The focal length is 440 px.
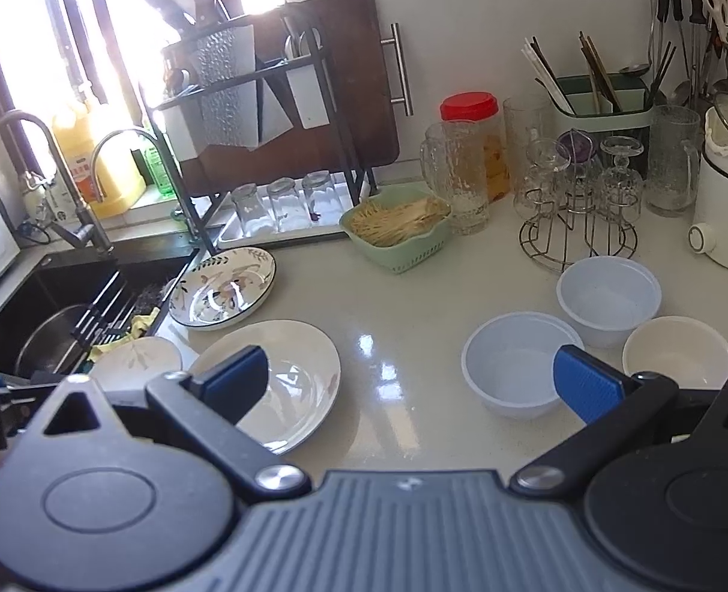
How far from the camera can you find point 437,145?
0.602m

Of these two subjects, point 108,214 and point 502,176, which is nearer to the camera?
point 502,176

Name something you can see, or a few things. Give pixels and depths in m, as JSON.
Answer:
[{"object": "small cream bowl", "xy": [679, 358], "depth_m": 0.370}]

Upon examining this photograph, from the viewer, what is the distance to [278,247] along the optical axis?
2.423 ft

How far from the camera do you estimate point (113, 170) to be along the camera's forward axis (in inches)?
35.85

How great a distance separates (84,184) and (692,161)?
1.201 m

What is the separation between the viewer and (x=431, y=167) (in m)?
0.628

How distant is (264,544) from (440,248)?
23.33 inches

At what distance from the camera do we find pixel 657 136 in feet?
1.627

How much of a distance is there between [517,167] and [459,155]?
0.400 feet

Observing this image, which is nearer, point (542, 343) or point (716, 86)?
point (542, 343)

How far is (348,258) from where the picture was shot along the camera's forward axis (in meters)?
0.667

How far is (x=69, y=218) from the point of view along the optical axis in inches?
42.14

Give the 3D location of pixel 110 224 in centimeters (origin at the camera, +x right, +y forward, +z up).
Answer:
(-66.8, 101.6, 16.3)

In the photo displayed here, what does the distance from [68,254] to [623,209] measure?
124.5 centimetres

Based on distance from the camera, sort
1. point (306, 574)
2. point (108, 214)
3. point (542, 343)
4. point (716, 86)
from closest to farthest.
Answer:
point (306, 574)
point (542, 343)
point (716, 86)
point (108, 214)

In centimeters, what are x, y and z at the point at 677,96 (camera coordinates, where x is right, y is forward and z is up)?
(50.6, 53.6, 31.3)

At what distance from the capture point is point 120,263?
0.874 metres
